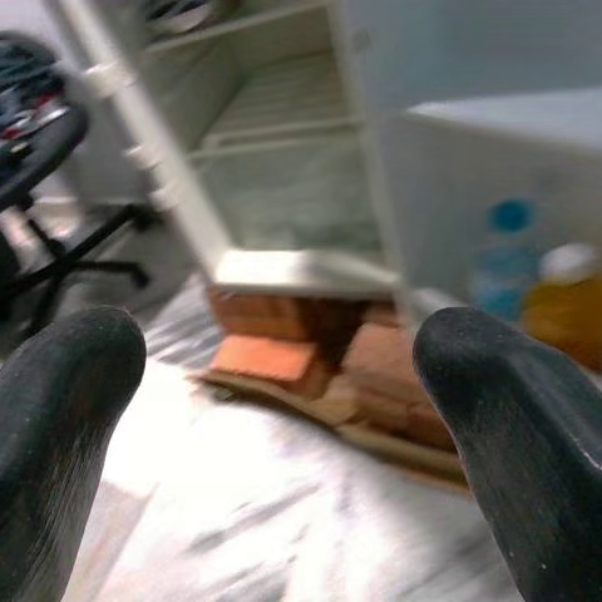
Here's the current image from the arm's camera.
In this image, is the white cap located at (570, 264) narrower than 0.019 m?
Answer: no
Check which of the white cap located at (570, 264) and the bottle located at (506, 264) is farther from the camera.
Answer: In this photo, of the white cap located at (570, 264) and the bottle located at (506, 264), the more distant one is the bottle.
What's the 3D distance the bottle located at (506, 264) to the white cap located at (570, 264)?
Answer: The distance from the bottle located at (506, 264) to the white cap located at (570, 264) is 6.3 cm.
